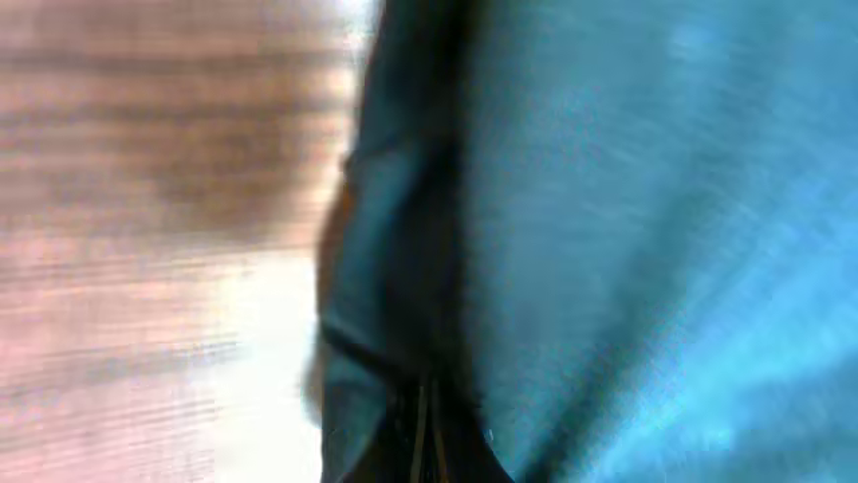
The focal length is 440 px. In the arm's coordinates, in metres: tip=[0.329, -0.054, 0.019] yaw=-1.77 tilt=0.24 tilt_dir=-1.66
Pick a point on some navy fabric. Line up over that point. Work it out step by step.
Navy fabric: pixel (630, 228)
Where the gripper would land: (408, 340)
Offset right in the image ≈ 0.062 m
Offset up in the image ≈ 0.026 m
Image right, in the arm's axes = (cos(yaw), sin(yaw)) = (cos(-1.77), sin(-1.77)) = (-0.198, -0.980)
Image up, in the arm's axes = (-sin(yaw), cos(yaw)) = (0.980, -0.198)
Move = offset right × image right + offset up × image up = 0.062 × (-0.198, -0.980) + 0.026 × (0.980, -0.198) = (0.013, -0.066) m
New position = tip + move = (0.329, -0.054) + (0.013, -0.066) = (0.342, -0.120) m
Distance to move = √(0.013² + (-0.066)²) = 0.067 m
Lined up before moving (within 0.02 m)? 0.067 ≥ 0.02, so no
